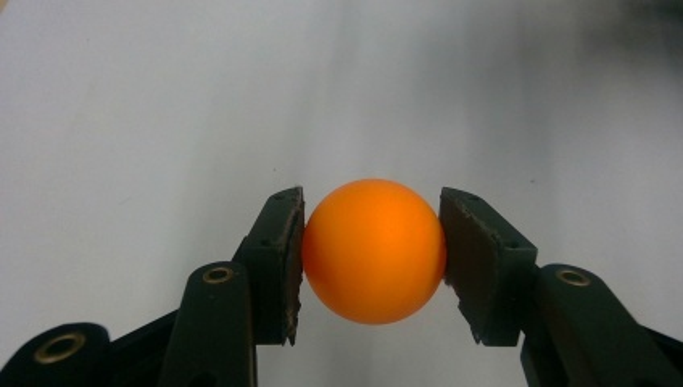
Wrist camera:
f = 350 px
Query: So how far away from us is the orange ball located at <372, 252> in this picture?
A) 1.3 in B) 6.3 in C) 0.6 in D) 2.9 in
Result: D)
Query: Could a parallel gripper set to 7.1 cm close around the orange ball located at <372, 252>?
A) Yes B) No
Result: A)
